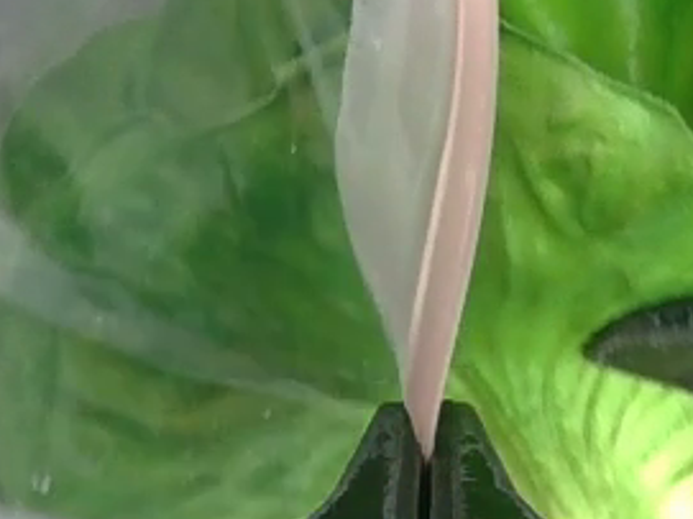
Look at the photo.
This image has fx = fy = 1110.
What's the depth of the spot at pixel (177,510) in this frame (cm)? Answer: 18.2 cm.
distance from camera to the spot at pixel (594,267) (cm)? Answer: Its depth is about 14.8 cm.
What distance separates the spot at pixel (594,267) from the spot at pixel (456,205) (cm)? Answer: It comes to 2.4 cm.
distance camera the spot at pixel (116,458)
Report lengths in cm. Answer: The depth is 18.3 cm.
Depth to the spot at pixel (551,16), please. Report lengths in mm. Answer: Maybe 142 mm.
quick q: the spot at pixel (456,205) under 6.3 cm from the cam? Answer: No.
